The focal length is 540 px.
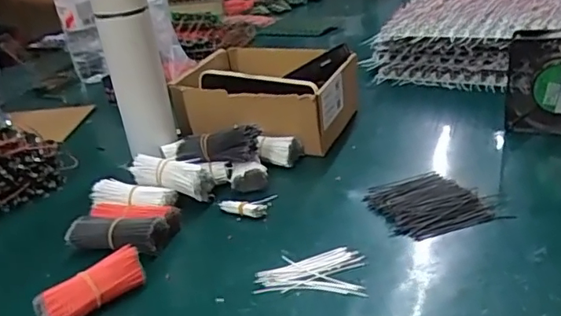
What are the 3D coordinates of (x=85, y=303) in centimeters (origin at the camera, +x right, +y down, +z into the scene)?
(-16.0, 12.0, 44.3)

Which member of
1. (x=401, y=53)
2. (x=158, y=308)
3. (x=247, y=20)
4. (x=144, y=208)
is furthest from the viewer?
(x=247, y=20)

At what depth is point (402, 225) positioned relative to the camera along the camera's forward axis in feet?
1.709

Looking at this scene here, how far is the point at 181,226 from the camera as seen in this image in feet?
1.850

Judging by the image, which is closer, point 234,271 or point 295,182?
point 234,271

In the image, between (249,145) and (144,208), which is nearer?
(144,208)

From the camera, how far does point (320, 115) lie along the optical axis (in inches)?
25.90

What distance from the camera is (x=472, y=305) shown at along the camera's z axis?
0.413 metres

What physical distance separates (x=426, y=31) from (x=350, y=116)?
19.9 cm

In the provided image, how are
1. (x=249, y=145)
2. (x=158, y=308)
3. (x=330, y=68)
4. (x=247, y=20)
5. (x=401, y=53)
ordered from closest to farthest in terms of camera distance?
(x=158, y=308) < (x=249, y=145) < (x=330, y=68) < (x=401, y=53) < (x=247, y=20)

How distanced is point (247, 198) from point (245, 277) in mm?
123

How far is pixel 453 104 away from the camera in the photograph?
0.780 metres

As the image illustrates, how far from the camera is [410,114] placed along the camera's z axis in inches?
30.49

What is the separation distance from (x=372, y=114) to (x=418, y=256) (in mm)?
327

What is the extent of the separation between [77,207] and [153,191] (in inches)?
3.51

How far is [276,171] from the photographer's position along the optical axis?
643 mm

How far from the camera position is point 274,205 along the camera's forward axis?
58.4 centimetres

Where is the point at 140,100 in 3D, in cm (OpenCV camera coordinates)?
(-18.5, -7.6, 71.8)

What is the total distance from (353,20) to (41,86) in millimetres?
832

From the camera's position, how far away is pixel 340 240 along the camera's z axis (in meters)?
0.513

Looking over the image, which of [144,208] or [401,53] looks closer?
[144,208]

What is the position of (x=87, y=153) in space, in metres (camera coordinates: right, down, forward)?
(-0.251, -0.006, 0.707)

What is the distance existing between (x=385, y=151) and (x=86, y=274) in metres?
0.385
